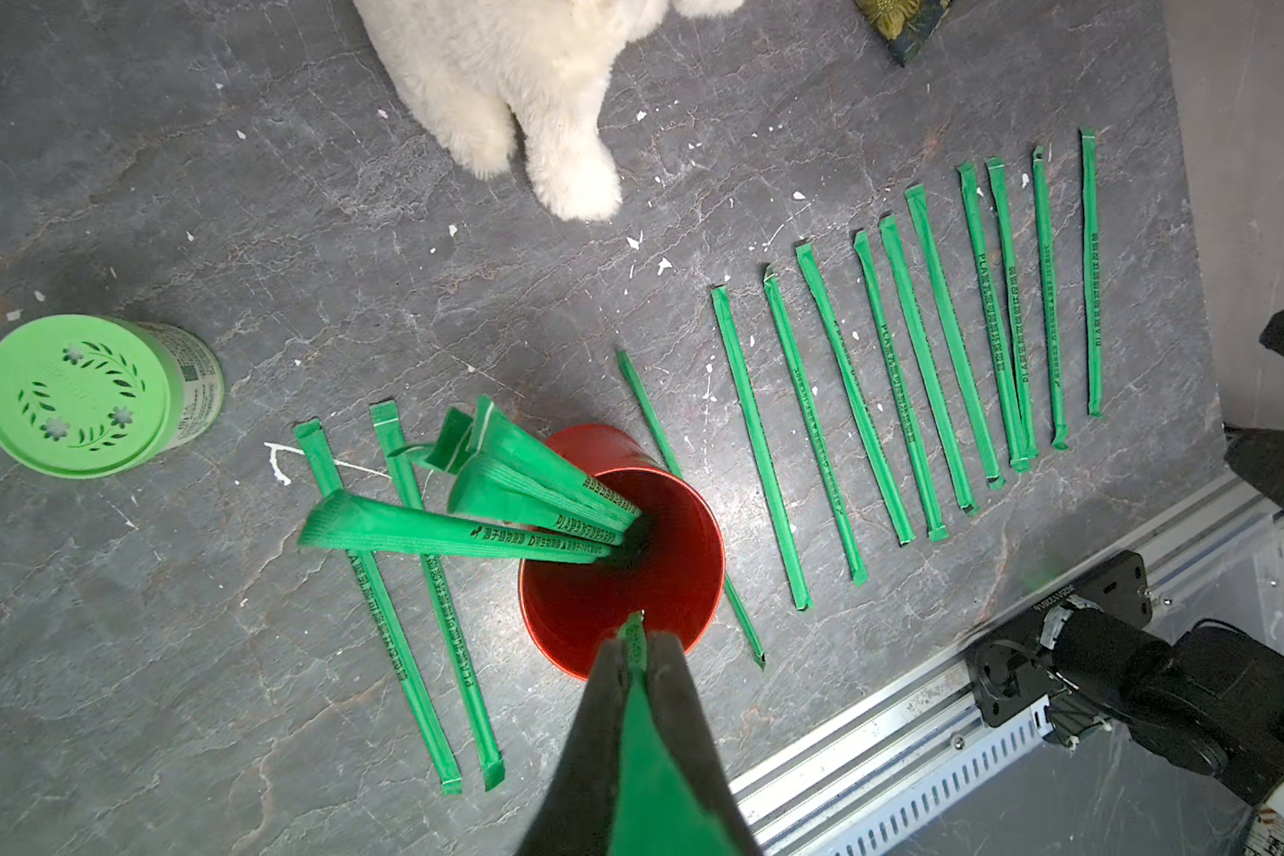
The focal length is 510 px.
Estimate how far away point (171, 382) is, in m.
0.23
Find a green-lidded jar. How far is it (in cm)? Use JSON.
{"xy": [95, 390], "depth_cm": 22.2}
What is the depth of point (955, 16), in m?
0.38
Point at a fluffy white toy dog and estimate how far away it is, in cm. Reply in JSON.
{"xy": [497, 33], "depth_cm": 21.0}
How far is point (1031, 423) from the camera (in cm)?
42.2
